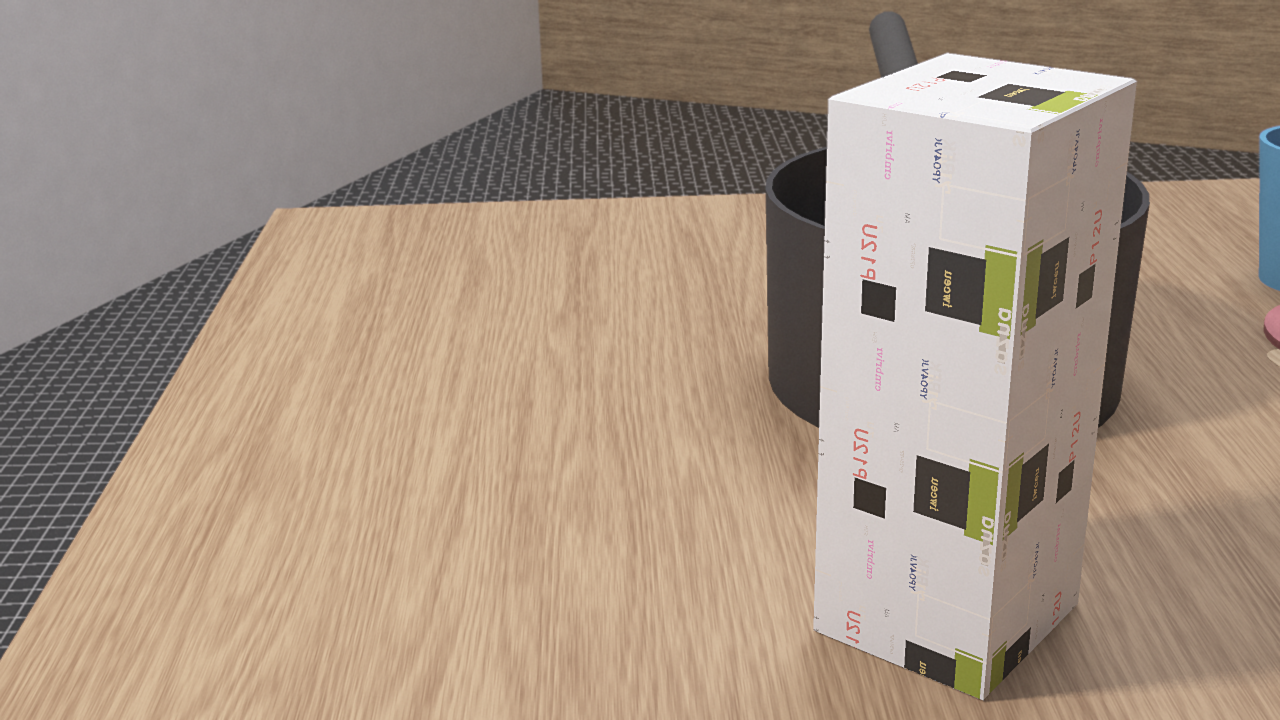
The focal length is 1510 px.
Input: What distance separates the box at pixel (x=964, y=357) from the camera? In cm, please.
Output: 45.1 cm
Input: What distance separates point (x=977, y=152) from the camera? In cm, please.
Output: 42.6 cm
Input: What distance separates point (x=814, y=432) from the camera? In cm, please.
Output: 67.0 cm
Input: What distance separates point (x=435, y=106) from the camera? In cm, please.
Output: 420.7 cm
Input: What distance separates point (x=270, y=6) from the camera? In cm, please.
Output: 349.1 cm
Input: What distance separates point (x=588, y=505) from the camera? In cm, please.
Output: 61.5 cm
